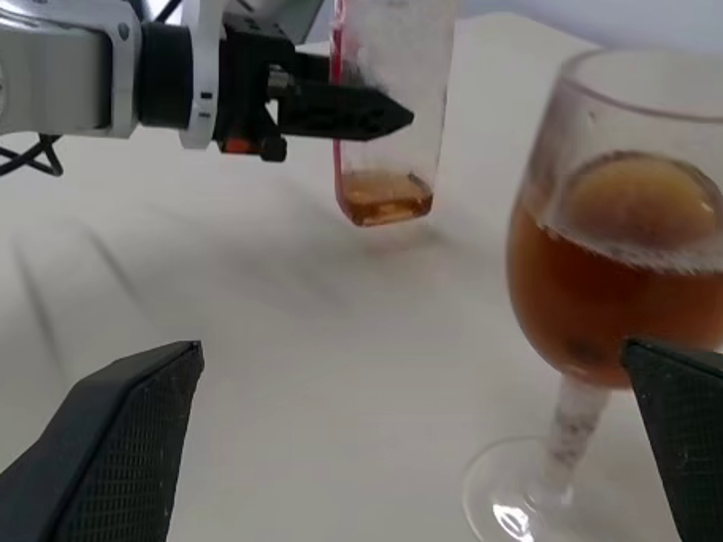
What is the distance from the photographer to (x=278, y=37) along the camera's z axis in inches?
12.46

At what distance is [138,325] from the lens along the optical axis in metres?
0.337

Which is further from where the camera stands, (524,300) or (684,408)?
(524,300)

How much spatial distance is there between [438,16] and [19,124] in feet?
0.709

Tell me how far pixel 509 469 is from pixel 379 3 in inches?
9.28

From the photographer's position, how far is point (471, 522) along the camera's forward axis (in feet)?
0.800

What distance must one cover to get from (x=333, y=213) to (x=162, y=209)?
4.75 inches

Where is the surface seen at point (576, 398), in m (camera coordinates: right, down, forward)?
(0.076, 0.045, 0.220)

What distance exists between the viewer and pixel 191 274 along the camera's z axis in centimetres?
37.7

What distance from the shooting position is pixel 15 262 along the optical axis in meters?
0.386

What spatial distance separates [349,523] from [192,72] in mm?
219

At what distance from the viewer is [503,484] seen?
25.8 cm

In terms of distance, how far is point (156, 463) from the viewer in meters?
0.079

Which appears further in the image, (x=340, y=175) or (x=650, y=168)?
(x=340, y=175)

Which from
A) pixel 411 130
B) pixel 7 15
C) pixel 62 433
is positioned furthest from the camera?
pixel 411 130

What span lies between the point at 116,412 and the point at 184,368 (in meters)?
0.022

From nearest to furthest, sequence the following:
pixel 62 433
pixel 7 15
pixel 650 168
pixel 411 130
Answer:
pixel 62 433
pixel 650 168
pixel 7 15
pixel 411 130

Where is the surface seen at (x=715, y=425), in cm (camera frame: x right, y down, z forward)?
(4.5, 2.0, 7.9)

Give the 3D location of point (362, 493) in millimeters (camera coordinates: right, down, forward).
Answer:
(0, 92, 253)

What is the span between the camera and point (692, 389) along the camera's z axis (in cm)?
8.5

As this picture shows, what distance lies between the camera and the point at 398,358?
0.320 metres

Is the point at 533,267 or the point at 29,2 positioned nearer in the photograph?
the point at 533,267

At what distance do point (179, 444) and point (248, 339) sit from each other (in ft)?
0.791
